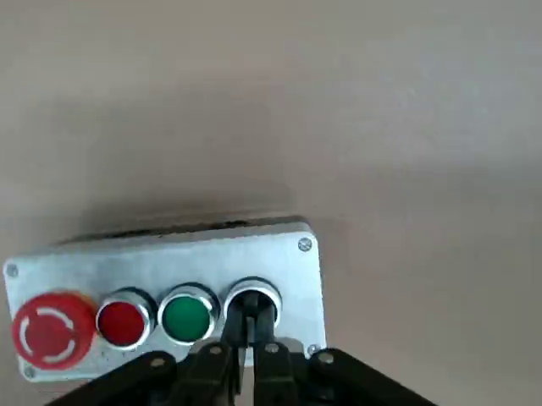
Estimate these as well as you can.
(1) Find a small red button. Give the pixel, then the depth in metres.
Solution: 125,323, 0.16m
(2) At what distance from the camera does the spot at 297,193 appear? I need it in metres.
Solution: 0.23
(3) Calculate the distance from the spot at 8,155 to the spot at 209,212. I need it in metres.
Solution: 0.15
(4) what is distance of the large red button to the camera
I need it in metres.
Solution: 0.16
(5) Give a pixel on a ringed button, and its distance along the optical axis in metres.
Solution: 273,290, 0.16m
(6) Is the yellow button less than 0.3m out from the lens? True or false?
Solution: Not in view
